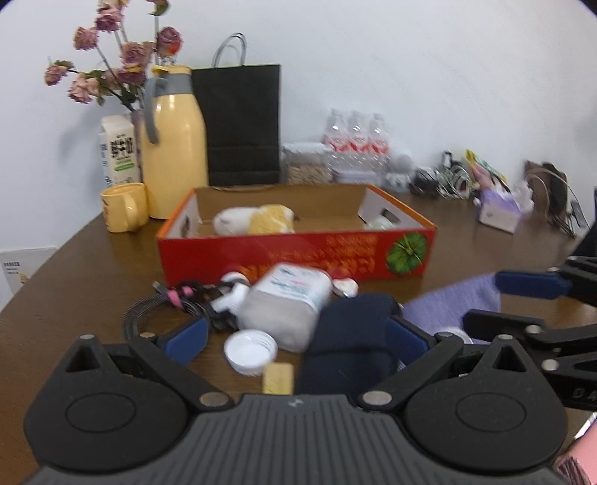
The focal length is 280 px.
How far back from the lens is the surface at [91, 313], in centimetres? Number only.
25.4
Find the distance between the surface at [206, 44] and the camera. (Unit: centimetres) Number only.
57.3
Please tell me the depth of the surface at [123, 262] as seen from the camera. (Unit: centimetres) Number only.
36.2
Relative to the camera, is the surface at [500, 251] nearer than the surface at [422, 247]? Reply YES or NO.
NO
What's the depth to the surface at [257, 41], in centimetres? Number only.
59.2
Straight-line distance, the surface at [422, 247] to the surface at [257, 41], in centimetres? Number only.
67.5
